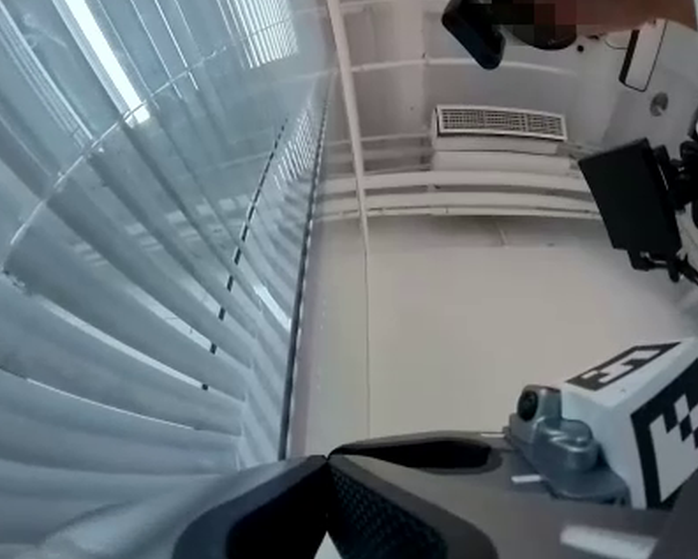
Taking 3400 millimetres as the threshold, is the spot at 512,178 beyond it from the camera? Nope.
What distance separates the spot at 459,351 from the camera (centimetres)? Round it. That's 144 centimetres.
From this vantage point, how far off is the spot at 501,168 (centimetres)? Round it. Maybe 160 centimetres.
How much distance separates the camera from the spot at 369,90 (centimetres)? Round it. Around 164 centimetres.
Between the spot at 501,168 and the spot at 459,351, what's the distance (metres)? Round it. approx 1.20 metres
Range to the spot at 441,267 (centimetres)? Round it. It's 178 centimetres away.
